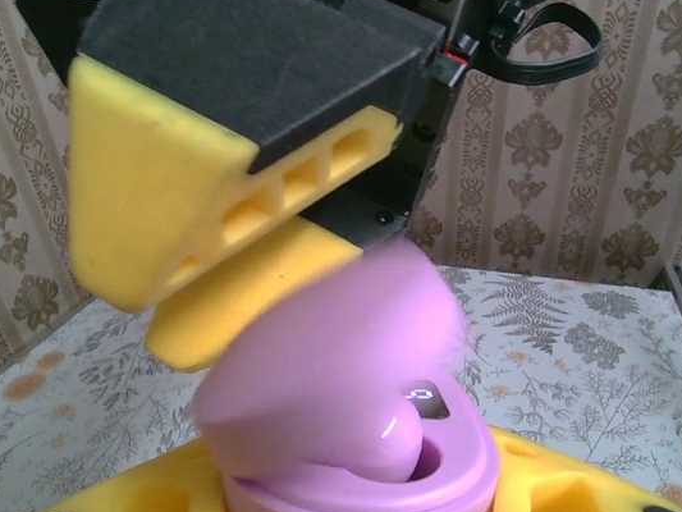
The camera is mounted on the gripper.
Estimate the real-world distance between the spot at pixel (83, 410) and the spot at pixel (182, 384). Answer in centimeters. My estimate is 9.4 centimeters.
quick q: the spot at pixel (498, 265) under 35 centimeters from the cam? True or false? false
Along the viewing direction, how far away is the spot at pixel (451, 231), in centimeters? About 72.1 centimeters from the camera.
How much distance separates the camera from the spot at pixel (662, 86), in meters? It's roughly 0.556 meters from the lens.
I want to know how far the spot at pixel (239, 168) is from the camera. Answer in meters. Looks like 0.075 meters.
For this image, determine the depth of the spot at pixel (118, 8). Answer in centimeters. About 8.4 centimeters.
